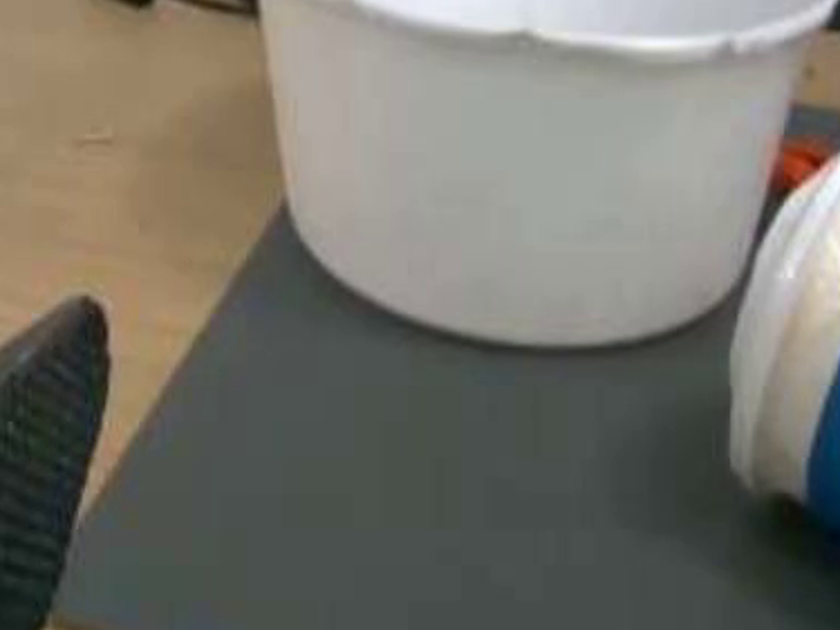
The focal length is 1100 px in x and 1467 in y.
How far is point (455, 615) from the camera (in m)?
0.273
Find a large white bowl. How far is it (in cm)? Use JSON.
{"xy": [532, 68], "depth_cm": 32.2}
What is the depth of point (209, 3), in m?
0.645
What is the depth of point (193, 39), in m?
0.605
